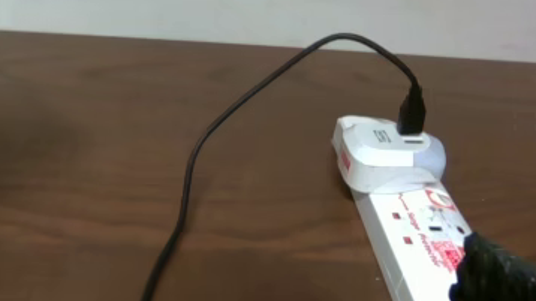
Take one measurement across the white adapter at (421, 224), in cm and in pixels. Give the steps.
Physical span ~ 6.1 cm
Opposite edges: (371, 245), (457, 210)
Apparent span = sqrt((457 - 371)**2 + (245 - 210)**2) = 93 px
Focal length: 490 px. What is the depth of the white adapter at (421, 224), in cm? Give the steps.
Distance from the camera = focal length * physical span / apparent span = 490 * 6.1 / 93 = 32.1 cm
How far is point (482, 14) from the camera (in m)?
0.592
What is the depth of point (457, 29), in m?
0.603
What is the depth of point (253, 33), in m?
0.614
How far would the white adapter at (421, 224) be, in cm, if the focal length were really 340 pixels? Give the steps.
Distance from the camera = focal length * physical span / apparent span = 340 * 6.1 / 93 = 22.3 cm
